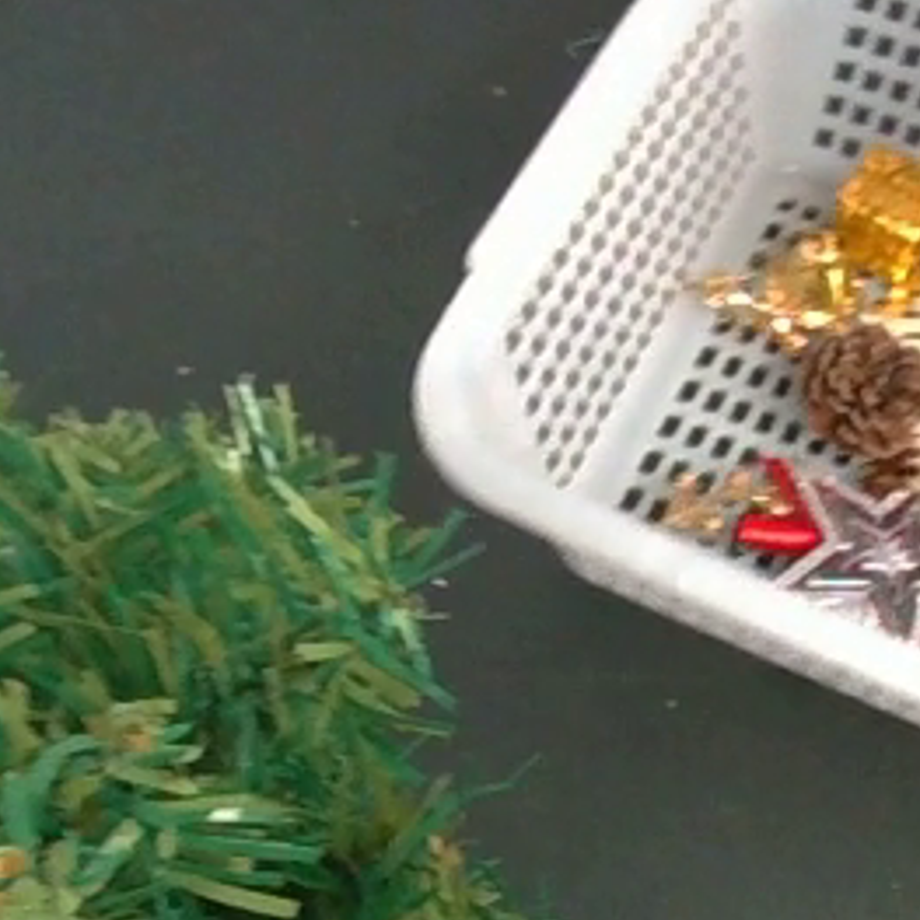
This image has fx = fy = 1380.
### Based on the image, is the pine cone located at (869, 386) more than 6.7 centimetres across?
No

### Must the pine cone go left or right to be in the horizontal centre of the picture?
left

